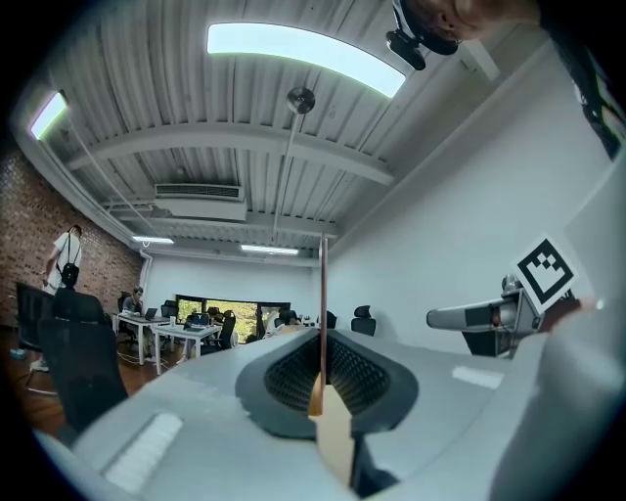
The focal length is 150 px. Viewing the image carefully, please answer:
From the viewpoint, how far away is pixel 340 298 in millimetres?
2925

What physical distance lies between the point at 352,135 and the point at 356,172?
0.431 m

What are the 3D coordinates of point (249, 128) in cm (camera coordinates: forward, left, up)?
(113.7, 67.8, 124.8)

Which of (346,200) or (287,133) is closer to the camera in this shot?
(287,133)

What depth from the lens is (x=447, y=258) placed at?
108.8 cm

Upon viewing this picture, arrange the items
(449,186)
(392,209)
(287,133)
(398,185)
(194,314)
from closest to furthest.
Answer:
1. (449,186)
2. (287,133)
3. (398,185)
4. (392,209)
5. (194,314)

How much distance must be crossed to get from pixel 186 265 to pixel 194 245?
68.8 cm

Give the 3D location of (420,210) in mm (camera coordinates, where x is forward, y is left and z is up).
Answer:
(1391, -1108, 466)

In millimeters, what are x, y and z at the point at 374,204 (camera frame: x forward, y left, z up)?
(1989, -803, 698)

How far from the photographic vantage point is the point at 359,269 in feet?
7.954

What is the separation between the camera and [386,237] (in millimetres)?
1880

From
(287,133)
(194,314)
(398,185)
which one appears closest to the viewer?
(287,133)

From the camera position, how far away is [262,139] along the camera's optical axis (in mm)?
1130

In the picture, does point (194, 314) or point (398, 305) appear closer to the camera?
point (398, 305)

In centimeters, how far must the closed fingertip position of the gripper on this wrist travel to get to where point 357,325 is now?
214.2

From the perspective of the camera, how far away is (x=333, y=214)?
2.820m

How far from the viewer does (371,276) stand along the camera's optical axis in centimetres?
212.6

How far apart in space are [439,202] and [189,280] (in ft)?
17.744

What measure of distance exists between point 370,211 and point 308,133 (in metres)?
1.330

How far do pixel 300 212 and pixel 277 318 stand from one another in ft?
6.622

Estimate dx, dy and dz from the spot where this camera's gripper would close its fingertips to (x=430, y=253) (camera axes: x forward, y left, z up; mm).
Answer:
(1147, -1107, 51)

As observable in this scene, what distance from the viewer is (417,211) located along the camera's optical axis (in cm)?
142.8

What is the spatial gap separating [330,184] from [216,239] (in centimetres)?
333.6

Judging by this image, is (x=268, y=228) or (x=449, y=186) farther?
(x=268, y=228)

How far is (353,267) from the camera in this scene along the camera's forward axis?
8.546 ft

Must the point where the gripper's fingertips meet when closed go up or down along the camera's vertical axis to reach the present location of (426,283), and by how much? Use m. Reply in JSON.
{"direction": "down", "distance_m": 0.243}

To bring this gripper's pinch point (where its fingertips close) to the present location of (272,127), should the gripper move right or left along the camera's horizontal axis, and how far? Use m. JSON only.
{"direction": "left", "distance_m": 0.480}
